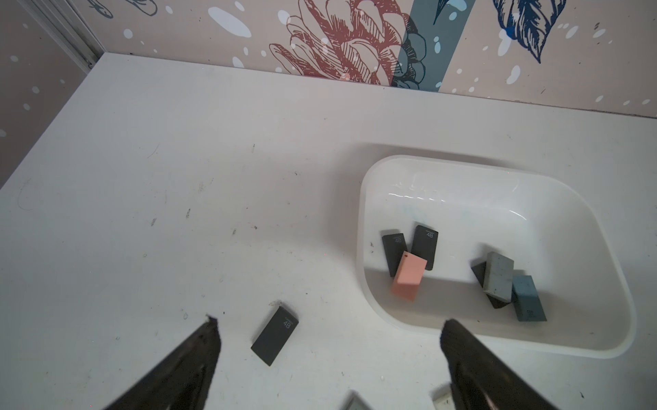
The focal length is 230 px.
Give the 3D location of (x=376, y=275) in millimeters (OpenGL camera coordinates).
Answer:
(57, -80, -263)

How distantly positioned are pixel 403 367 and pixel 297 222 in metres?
0.182

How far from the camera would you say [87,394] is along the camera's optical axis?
0.211 metres

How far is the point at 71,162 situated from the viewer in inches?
12.10

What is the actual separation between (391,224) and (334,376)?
164 millimetres

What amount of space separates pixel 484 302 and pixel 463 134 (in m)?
0.228

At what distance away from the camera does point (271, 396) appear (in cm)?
21.7

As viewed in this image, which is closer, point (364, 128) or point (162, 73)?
point (364, 128)

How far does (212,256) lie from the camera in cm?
26.6

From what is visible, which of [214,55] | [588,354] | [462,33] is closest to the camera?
[588,354]

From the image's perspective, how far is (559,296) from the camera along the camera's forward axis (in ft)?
0.839

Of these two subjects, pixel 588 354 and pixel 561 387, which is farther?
pixel 561 387

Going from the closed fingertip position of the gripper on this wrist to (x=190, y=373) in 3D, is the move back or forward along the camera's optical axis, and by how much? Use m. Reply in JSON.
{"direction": "back", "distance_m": 0.019}

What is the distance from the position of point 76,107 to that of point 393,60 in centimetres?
50.1

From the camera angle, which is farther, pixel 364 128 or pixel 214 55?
pixel 214 55

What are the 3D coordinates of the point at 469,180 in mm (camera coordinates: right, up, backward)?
(166, 22, -269)

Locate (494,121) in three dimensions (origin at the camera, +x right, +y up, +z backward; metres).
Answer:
(0.271, 0.119, -0.372)

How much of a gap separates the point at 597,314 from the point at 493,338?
0.128 meters

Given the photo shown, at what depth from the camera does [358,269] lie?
7.99 inches

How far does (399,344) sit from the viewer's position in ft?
0.783

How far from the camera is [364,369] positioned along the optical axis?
0.228 m

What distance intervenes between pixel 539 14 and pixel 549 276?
13.44 inches

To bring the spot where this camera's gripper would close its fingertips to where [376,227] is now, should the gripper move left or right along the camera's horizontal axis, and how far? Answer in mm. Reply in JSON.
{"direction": "right", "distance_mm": 61}

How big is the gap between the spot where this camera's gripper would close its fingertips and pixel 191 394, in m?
0.051

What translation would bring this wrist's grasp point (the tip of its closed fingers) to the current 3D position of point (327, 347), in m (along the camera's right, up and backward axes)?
(0.000, -0.090, -0.139)

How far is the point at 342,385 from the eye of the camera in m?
0.222

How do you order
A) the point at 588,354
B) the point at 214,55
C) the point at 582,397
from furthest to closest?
the point at 214,55 > the point at 582,397 > the point at 588,354
